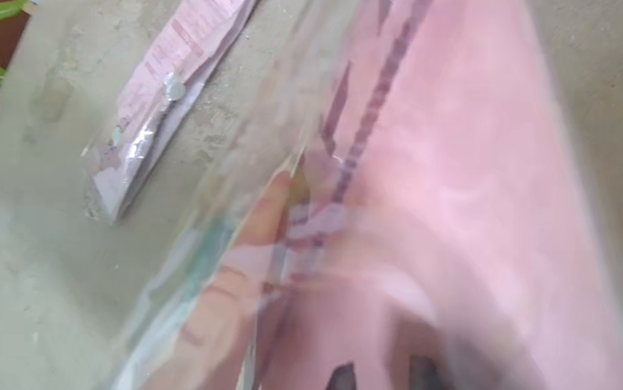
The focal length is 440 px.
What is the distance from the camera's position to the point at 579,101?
163 mm

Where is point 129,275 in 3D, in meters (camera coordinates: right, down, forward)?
(-0.119, 0.048, 0.333)

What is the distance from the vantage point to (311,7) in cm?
26.9

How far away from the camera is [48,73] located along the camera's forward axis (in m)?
0.494

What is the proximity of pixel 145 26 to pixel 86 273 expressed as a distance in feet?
0.620

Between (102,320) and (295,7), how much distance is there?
237 mm

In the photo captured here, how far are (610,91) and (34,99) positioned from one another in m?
0.529

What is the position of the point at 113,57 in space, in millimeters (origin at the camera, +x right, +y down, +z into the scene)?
(-171, -116, 415)

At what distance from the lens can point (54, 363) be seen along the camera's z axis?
0.370m

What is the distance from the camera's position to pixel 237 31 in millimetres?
308

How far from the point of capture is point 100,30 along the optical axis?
442mm

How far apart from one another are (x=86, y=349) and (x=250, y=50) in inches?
8.71

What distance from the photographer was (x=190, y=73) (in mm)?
317

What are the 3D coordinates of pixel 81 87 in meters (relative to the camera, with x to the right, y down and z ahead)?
(-0.208, -0.096, 0.440)

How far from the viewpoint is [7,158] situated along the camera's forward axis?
50.7 cm

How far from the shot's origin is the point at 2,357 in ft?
1.379
